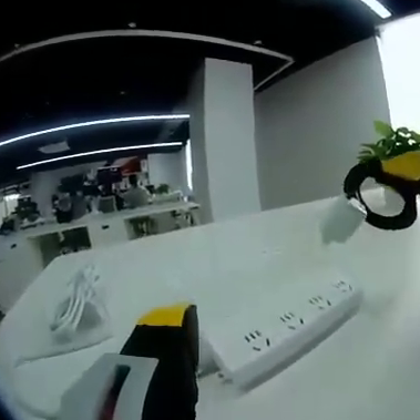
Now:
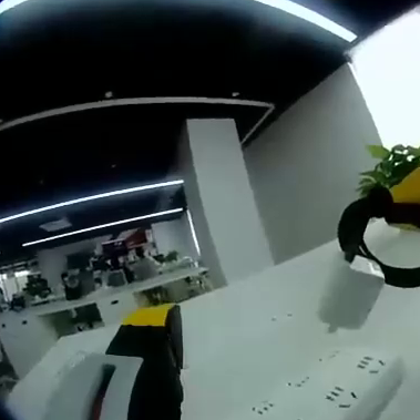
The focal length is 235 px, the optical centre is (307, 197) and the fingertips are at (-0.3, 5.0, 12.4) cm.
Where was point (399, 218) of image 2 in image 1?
[384, 181]
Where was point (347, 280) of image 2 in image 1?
[343, 210]
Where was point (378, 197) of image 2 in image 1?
[375, 166]
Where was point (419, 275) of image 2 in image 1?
[389, 222]
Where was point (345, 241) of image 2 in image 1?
[348, 188]
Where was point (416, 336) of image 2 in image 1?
[377, 271]
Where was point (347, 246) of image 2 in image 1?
[348, 192]
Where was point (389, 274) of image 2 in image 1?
[370, 216]
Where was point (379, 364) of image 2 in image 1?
[349, 287]
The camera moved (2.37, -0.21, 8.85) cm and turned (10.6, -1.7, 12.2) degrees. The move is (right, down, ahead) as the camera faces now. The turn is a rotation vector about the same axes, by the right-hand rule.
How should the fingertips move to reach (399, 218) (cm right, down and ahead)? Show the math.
Same point in image 1: (384, 181)
Lens distortion: too large to triangulate
Estimated depth ≈ 13.4 cm
Right of the camera ≈ 5.6 cm
Down from the camera ≈ 1.3 cm
Offset = (right, down, depth) - fingertips = (5.6, 1.3, 13.4) - (-0.3, 5.0, 12.4) = (5.9, -3.7, 1.0) cm
Would closing now pinch that exact spot? no
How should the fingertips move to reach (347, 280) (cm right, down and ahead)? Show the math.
Same point in image 1: (343, 210)
Lens distortion: too large to triangulate
Estimated depth ≈ 12.9 cm
Right of the camera ≈ 2.3 cm
Down from the camera ≈ 4.8 cm
Offset = (right, down, depth) - fingertips = (2.3, 4.8, 12.9) - (-0.3, 5.0, 12.4) = (2.6, -0.2, 0.5) cm
Would closing now pinch that exact spot? maybe
